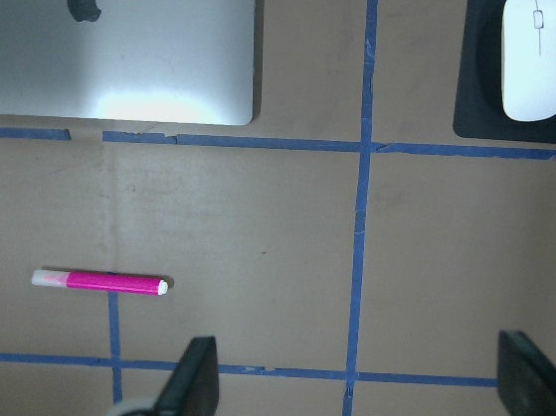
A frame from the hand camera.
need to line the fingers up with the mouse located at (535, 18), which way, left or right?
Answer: right
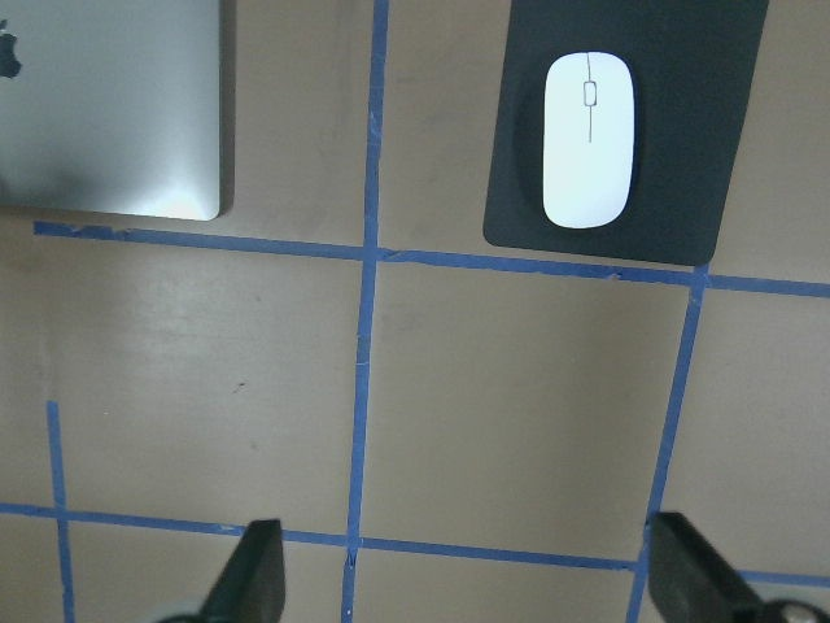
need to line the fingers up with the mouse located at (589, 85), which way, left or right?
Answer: right
